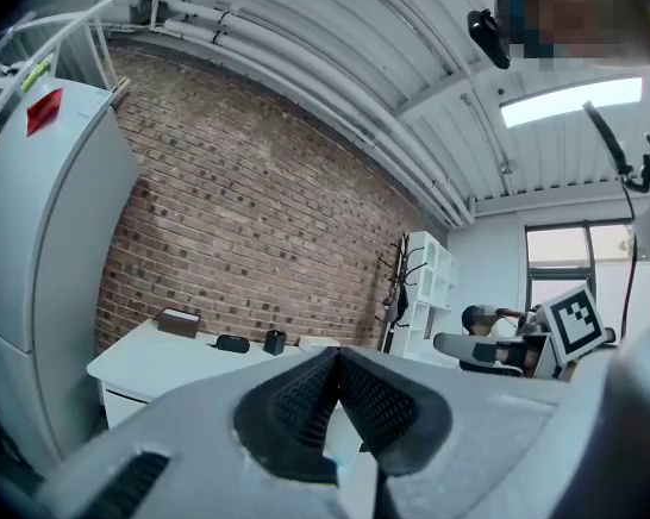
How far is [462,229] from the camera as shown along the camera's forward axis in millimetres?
2266

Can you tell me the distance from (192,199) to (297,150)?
2.635 ft

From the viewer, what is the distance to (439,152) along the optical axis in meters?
1.650

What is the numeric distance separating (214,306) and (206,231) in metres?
0.432

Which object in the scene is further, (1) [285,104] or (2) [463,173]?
(2) [463,173]

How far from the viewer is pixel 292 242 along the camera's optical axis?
121.0cm

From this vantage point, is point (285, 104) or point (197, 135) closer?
point (197, 135)

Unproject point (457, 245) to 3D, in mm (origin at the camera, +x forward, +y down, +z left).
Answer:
(2248, -202, -1939)

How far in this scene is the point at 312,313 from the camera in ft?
4.168

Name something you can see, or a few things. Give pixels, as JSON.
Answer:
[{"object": "desk", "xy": [147, 360]}]

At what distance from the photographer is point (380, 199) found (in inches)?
66.28

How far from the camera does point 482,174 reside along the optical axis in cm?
168.2

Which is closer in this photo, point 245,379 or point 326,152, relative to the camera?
point 245,379

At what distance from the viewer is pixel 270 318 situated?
3.654 feet

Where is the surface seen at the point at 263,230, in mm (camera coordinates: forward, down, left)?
(1111, -185, 390)

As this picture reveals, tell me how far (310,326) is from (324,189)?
104.0 centimetres

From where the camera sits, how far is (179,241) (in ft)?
2.802

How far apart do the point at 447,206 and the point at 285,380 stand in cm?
254.4
